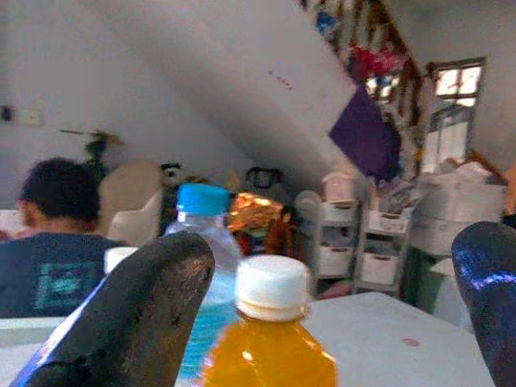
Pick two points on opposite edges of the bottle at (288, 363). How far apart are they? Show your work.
Physical size ~ 5.4 cm
Endpoints: (209, 354), (336, 369)
Size in the image = sqrt((336 - 209)**2 + (369 - 354)**2) = 128 px
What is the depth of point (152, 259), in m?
0.07
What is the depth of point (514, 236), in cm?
8.3
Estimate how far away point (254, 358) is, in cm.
15.0
